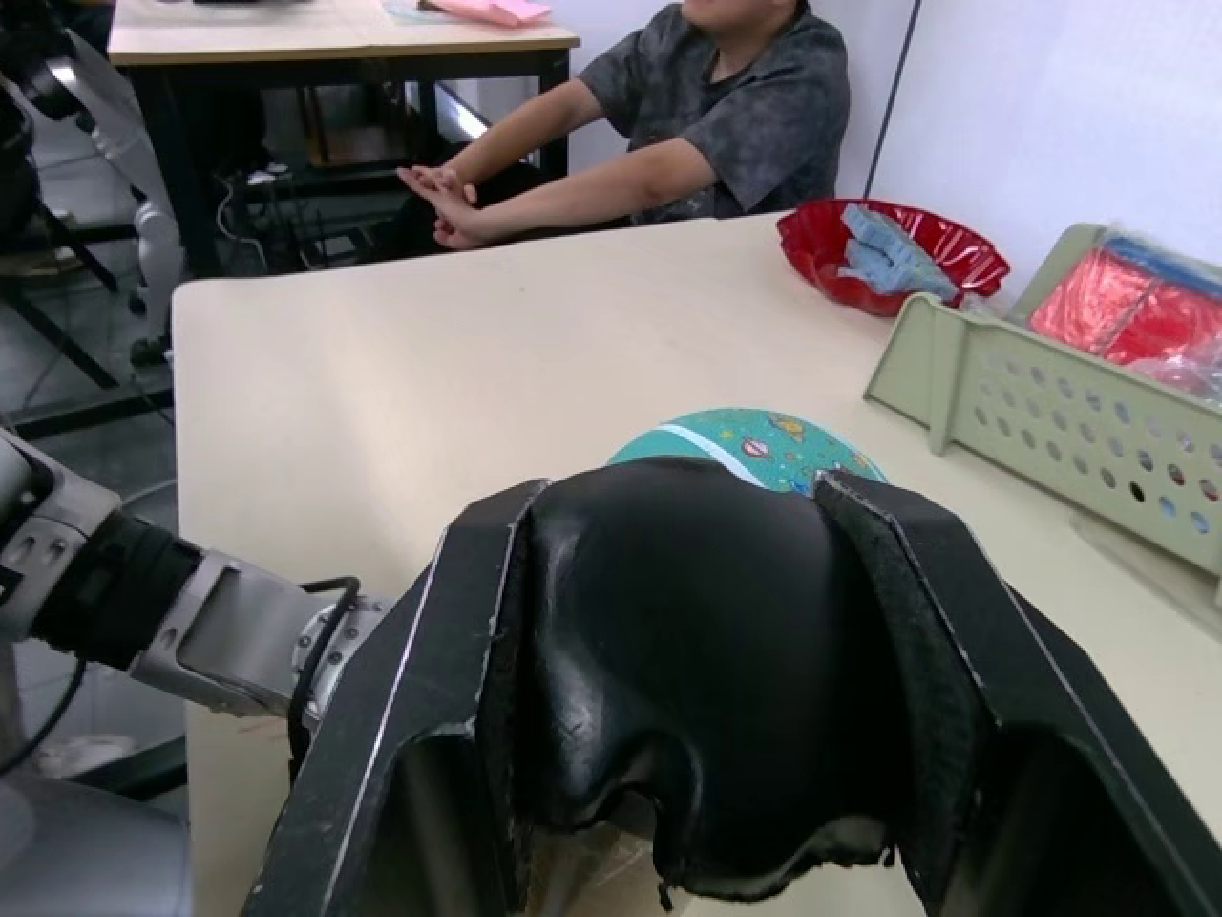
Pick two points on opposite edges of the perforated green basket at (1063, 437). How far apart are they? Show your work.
Real size: about 9.9 cm
Edge pixels: (1043, 484), (1097, 360)
Size in the image = sqrt((1097 - 1043)^2 + (484 - 360)^2) = 135 px
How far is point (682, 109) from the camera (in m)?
1.337
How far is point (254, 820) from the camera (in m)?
0.336
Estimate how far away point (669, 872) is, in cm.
6.2
